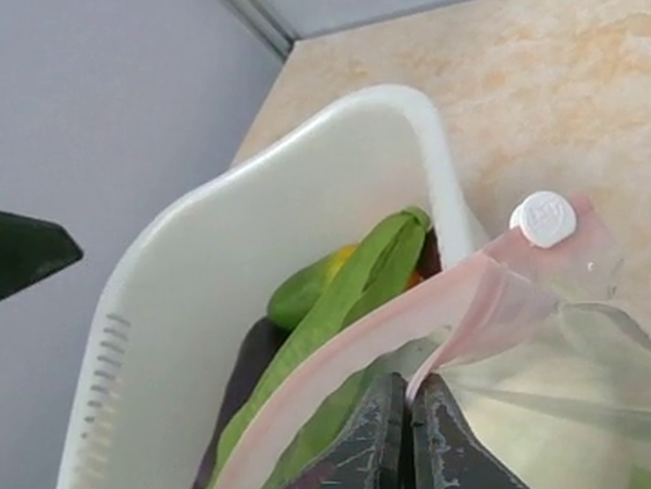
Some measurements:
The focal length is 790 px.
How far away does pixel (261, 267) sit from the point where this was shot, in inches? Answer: 24.6 in
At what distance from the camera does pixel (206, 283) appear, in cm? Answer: 62.2 cm
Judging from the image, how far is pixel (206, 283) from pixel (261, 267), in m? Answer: 0.043 m
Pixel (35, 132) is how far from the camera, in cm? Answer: 82.5 cm
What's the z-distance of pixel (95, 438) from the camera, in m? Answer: 0.519 m
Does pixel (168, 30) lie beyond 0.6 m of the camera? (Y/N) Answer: Y
